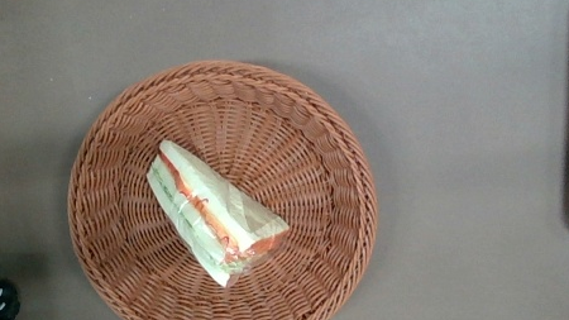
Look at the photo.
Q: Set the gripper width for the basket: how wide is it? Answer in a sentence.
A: The basket is approximately 29.0 cm in width.
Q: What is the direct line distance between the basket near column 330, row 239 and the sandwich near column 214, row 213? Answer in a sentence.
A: The direct distance between the basket and the sandwich works out to 14.7 cm.
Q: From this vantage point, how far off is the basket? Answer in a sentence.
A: Measured from the camera, the basket is 50.4 cm away.
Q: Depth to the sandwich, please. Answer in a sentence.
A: Looking through the camera, the sandwich is about 41.3 cm away.
